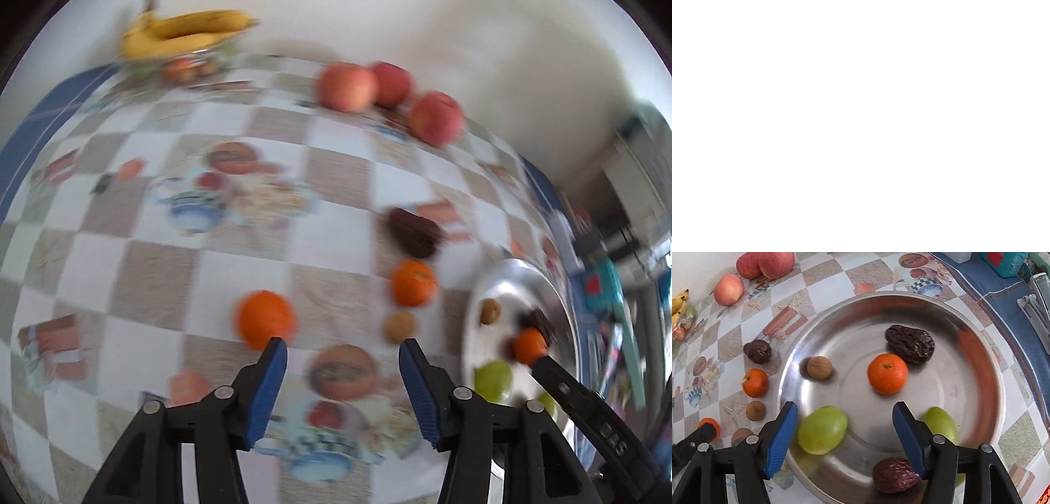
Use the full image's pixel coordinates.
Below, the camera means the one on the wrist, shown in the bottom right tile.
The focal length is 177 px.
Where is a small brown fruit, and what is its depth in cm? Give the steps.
Location: (819, 366)
Edges: (806, 368), (833, 368)
Apparent size = 833 - 806 = 27 px
True size ~ 2.9 cm
Depth = focal length * true size / apparent size = 177 * 2.9 / 27 = 19.0 cm
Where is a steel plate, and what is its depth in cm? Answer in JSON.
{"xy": [986, 360], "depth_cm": 13.6}
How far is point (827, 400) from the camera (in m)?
0.187
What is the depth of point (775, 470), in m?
0.066
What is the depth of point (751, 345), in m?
0.206
